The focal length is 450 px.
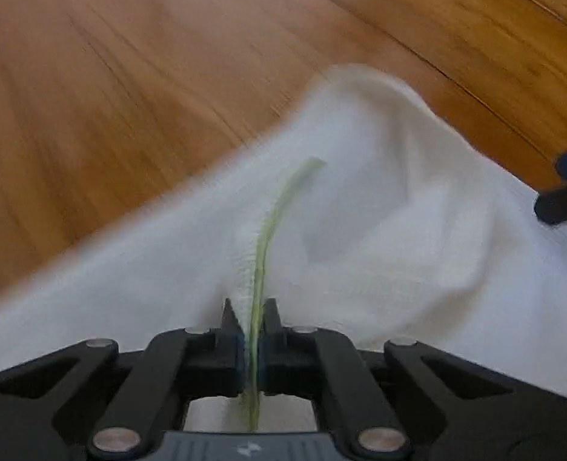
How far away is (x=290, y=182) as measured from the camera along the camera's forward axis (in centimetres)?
21.8

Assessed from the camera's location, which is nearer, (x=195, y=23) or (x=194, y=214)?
(x=194, y=214)

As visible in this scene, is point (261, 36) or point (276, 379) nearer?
point (276, 379)

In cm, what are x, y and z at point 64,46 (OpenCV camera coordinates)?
(-16.2, -13.8, 29.4)

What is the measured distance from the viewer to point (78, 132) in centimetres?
24.3

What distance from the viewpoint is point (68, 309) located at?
0.182 m

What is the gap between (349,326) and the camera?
0.182 meters

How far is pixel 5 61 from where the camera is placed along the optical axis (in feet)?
0.920

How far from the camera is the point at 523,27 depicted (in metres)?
0.394

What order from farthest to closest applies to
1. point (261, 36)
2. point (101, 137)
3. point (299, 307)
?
point (261, 36)
point (101, 137)
point (299, 307)

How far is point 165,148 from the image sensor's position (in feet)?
0.792

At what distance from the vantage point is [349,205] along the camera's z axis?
21.5 cm

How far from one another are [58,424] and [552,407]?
0.086 metres

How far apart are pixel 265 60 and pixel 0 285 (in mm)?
220

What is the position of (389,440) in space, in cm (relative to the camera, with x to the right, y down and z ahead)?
(1.7, 3.2, 6.4)

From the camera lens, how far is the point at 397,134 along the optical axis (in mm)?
237

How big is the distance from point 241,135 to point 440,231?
121 millimetres

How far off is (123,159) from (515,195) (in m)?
0.221

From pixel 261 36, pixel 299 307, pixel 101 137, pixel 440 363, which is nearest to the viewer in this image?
pixel 440 363

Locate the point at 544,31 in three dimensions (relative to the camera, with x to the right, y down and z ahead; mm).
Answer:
(288, -211, 401)

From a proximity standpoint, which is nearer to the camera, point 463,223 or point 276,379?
point 276,379

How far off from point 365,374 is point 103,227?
0.164m

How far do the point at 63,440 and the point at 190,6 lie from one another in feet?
1.157
